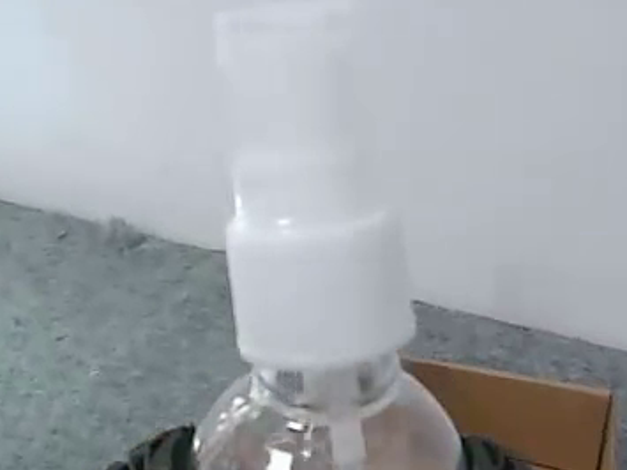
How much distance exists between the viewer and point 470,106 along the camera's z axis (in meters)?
0.45

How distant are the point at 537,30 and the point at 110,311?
1.037 ft

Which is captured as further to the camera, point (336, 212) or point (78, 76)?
point (78, 76)

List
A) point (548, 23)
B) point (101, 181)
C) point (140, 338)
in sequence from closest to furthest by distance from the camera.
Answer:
point (548, 23) → point (140, 338) → point (101, 181)

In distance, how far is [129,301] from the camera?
1.770 ft

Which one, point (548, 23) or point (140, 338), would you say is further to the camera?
point (140, 338)

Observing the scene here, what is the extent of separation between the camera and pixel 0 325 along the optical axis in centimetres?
52.5

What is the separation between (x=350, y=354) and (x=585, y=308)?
41.9cm

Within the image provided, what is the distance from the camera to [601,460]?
37.4 centimetres

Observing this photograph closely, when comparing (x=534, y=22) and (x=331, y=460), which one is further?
(x=534, y=22)

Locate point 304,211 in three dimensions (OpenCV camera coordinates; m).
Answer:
(-0.001, -0.003, 0.086)

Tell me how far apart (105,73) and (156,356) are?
0.21 metres

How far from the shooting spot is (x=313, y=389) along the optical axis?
101 mm

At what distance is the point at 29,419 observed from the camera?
44.5cm

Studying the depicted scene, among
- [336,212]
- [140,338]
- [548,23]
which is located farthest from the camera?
[140,338]

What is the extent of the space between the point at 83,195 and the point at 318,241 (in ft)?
1.91

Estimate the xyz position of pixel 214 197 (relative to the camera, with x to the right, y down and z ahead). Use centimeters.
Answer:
(-7.1, -2.7, 57.5)

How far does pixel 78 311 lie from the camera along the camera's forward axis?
532mm

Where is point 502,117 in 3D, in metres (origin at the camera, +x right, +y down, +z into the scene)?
(0.106, -0.065, 0.447)

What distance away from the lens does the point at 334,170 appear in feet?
0.28

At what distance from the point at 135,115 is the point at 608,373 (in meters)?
0.36

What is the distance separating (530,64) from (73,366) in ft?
1.04

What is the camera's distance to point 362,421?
10.7 centimetres
